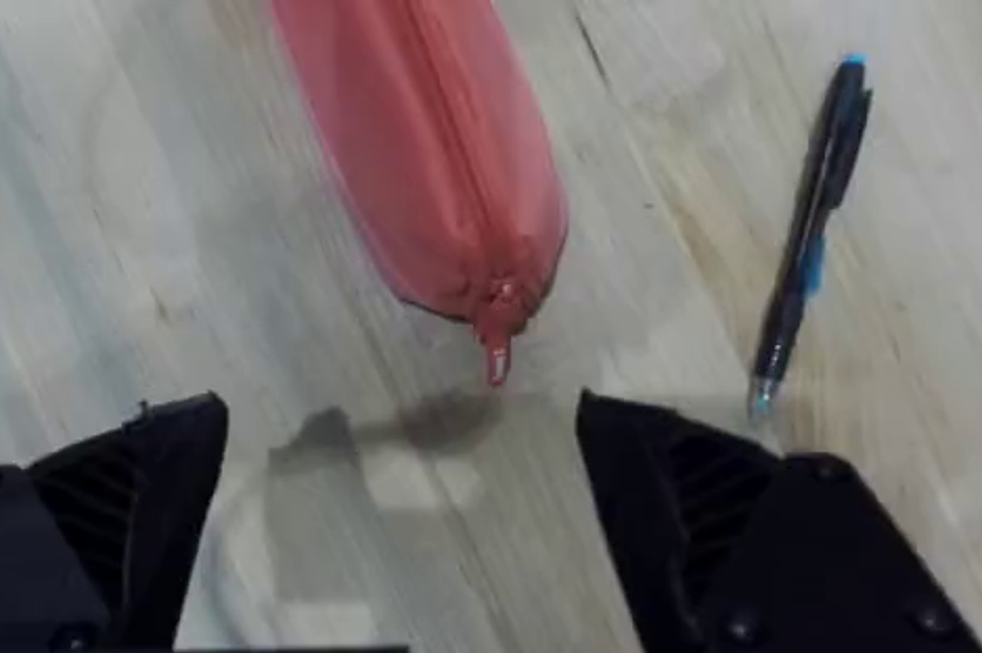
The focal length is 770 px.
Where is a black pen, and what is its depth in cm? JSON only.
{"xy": [809, 231], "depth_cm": 30.2}
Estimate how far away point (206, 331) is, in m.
0.331
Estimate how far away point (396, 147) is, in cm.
24.6
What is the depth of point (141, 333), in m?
0.334
